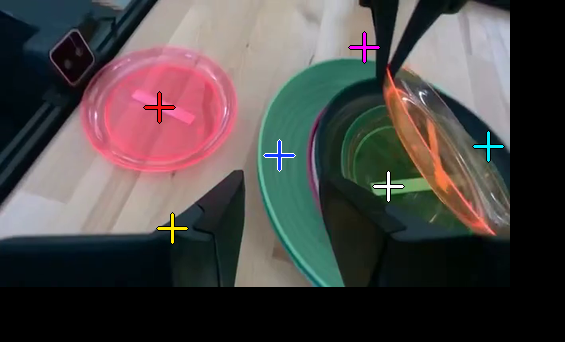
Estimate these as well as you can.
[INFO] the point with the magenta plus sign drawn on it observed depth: 38.3 centimetres.
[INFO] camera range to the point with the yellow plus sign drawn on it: 6.1 centimetres.
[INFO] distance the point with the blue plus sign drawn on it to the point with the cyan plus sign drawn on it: 20.3 centimetres.
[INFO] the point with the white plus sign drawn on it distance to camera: 22.3 centimetres.
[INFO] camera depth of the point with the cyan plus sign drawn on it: 24.4 centimetres.
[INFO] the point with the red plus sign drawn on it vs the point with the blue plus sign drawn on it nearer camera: The point with the blue plus sign drawn on it.
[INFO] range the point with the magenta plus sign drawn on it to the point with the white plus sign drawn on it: 24.7 centimetres.
